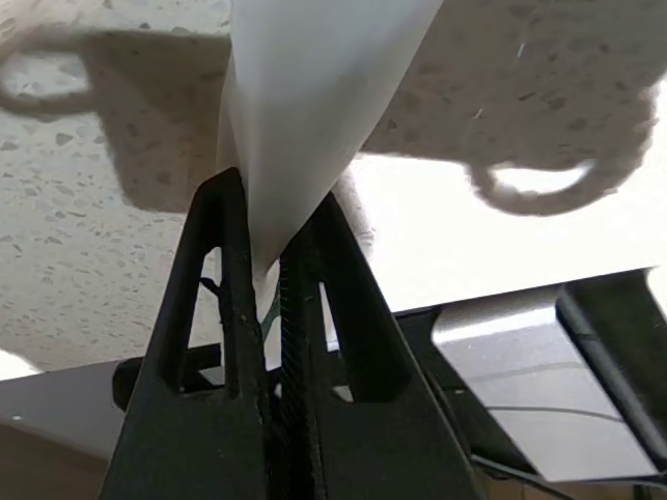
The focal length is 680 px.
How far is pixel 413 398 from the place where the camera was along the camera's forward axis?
0.284ft

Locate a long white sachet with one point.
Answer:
(329, 29)

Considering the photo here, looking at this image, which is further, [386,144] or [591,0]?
[386,144]

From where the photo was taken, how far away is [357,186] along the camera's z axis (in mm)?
144

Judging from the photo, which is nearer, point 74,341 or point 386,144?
point 386,144

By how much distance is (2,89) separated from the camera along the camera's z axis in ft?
0.384

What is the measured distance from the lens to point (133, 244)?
167mm

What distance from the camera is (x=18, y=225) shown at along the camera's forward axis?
15.9 centimetres

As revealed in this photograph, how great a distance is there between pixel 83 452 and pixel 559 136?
1626 mm

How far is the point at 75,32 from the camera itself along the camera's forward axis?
0.106 m

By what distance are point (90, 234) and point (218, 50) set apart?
73mm

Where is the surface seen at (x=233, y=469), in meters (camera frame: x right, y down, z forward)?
(-0.011, 0.025, 0.076)

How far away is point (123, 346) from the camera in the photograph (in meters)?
0.232

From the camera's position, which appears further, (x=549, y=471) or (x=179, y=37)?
(x=549, y=471)

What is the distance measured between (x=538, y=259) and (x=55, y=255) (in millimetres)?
122

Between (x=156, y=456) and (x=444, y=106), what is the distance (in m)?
0.078

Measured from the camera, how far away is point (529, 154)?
0.135 meters

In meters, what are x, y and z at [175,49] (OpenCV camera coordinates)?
(-0.027, -0.034, 0.110)
